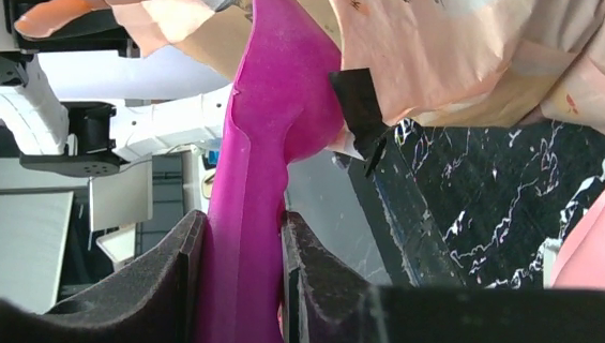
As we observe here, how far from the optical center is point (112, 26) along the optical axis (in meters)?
0.29

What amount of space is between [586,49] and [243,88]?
0.630 feet

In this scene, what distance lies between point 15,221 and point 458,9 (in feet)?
11.09

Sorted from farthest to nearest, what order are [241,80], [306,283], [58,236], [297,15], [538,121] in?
[58,236] → [538,121] → [297,15] → [241,80] → [306,283]

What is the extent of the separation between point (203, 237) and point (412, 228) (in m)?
0.40

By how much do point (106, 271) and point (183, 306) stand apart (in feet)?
10.34

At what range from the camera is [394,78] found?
193mm

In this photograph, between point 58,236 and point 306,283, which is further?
point 58,236

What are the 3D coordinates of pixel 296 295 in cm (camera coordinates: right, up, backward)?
(-0.1, -2.2, -8.5)

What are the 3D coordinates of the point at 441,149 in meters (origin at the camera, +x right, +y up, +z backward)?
(0.130, 0.021, -0.446)

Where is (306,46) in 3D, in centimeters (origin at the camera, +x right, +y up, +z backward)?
(0.1, 4.9, -18.3)

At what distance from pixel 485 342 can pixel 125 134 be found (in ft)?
2.04

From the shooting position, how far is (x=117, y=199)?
114.9 centimetres

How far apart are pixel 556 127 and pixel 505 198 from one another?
0.07 m

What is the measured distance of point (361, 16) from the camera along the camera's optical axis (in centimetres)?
18.7

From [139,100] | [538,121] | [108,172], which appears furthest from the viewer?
[139,100]

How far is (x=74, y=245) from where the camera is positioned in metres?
2.94

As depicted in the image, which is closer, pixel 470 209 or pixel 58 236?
pixel 470 209

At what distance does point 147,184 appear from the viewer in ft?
4.07

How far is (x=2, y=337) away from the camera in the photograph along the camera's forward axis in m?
0.04

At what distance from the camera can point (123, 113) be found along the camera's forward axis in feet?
2.00

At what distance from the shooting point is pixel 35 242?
2857 millimetres
